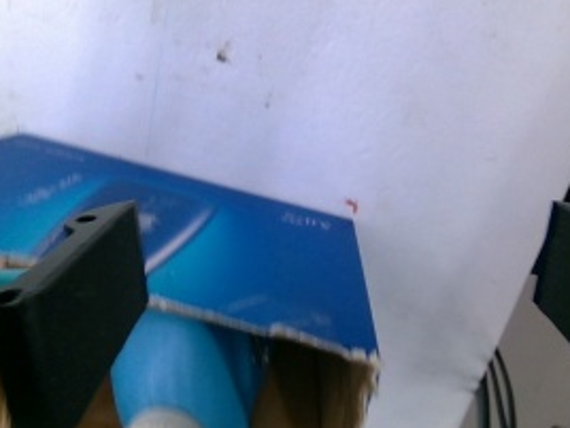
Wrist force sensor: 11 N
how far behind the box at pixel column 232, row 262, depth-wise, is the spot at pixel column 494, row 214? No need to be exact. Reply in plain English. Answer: Along the viewing axis, the spot at pixel column 494, row 214 lies beyond the box at pixel column 232, row 262 by 4 inches.
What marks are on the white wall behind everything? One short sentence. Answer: It has a small red mark and a few dark specks or chips.
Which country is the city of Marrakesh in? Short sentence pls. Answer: Marrakesh is in Morocco.
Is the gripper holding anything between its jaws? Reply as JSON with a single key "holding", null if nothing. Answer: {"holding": null}
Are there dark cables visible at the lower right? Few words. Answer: Yes, there are.
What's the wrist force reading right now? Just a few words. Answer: 11 N
